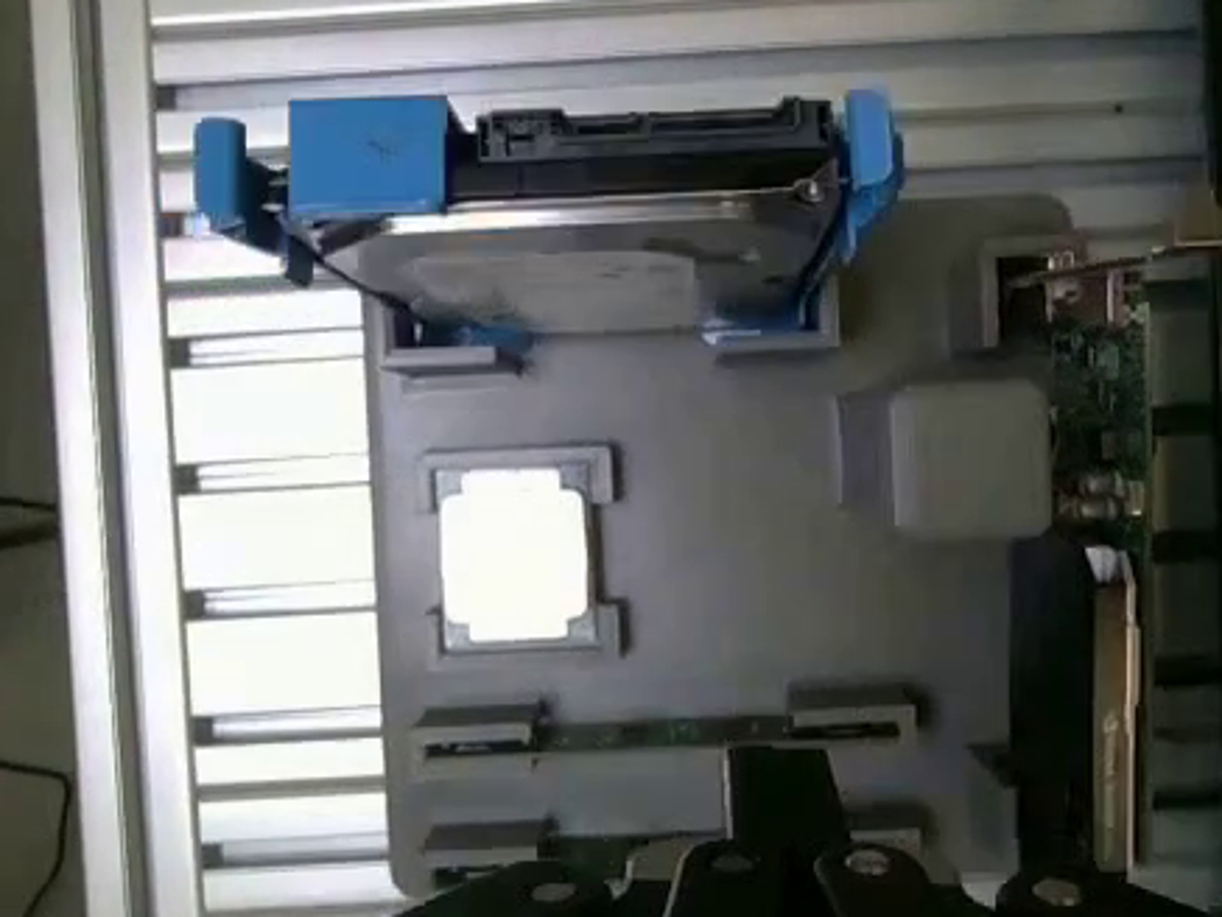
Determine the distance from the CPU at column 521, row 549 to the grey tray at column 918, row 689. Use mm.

approximately 127 millimetres

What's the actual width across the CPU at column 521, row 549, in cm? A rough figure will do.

approximately 5 centimetres

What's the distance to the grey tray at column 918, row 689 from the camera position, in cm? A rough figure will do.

approximately 33 centimetres

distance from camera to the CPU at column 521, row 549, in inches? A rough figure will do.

approximately 13 inches

